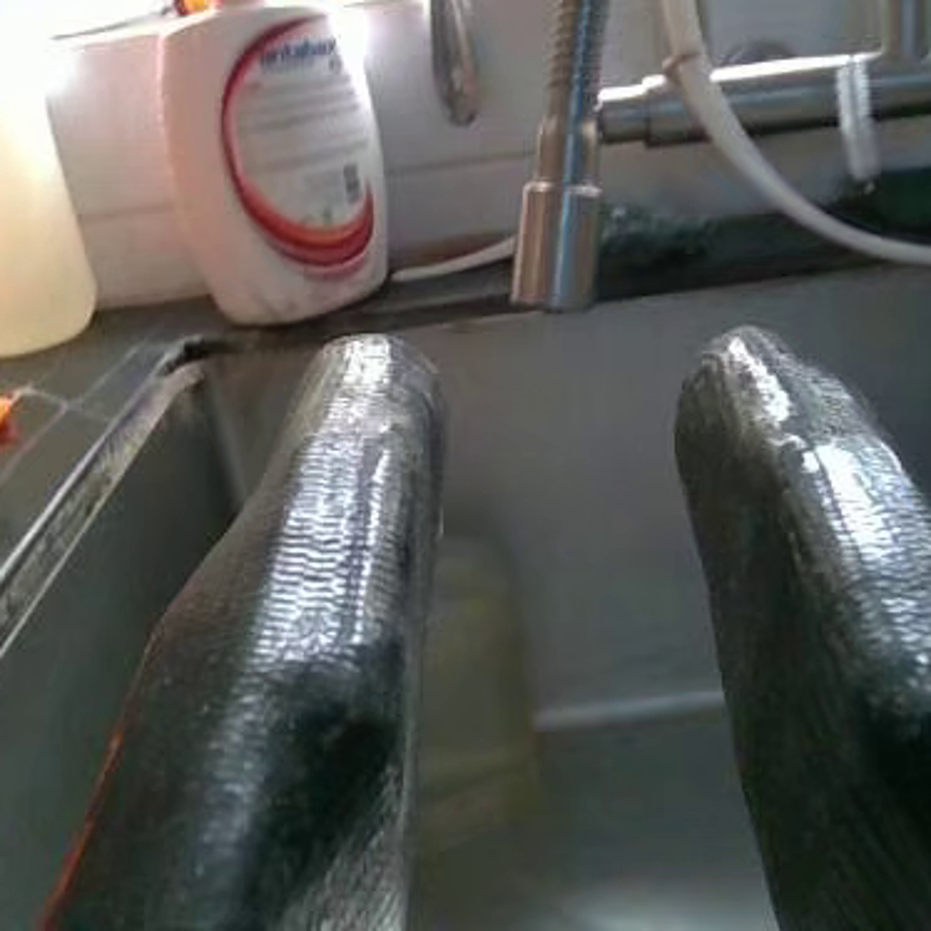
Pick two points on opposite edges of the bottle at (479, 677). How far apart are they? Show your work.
True size ≈ 13.7 cm
Opposite edges: (475, 838), (483, 540)
Size in the image = √((483 - 475)² + (838 - 540)²) = 298 px
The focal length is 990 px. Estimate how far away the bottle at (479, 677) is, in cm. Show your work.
Depth = focal length × true size / size in the image = 990 × 13.7 / 298 = 45.5 cm
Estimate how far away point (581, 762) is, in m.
0.482
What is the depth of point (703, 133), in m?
0.422
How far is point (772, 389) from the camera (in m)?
0.085
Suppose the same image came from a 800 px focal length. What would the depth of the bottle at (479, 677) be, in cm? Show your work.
Depth = focal length × true size / size in the image = 800 × 13.7 / 298 = 36.8 cm
